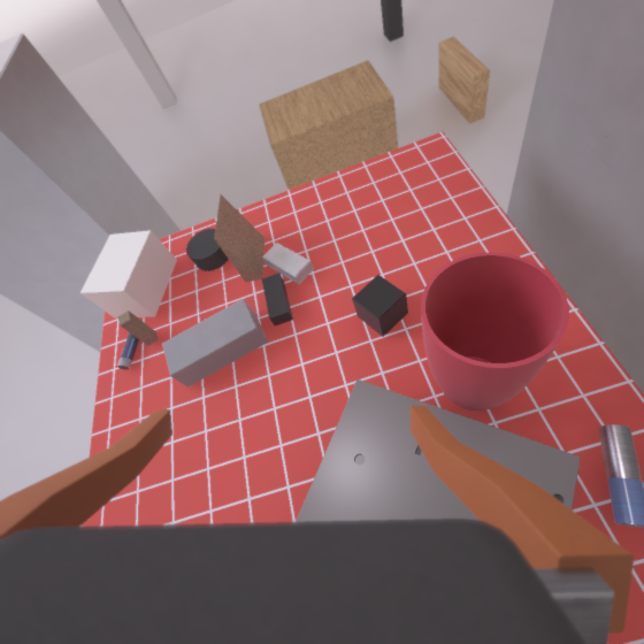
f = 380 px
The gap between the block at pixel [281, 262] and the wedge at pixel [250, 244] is 0.005 m.
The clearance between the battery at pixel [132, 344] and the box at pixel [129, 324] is 0.006 m.
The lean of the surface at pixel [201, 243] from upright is 90°.
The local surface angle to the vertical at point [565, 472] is 90°.
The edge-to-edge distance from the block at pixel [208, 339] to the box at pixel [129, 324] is 0.044 m.
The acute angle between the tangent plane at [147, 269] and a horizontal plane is 90°.
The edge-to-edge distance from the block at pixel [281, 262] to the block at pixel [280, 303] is 0.006 m.
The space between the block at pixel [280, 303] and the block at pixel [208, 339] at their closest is 0.015 m.
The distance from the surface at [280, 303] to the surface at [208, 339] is 0.090 m.
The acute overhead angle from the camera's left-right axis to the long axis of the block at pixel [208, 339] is 26°.
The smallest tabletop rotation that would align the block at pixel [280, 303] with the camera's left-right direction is 76°.
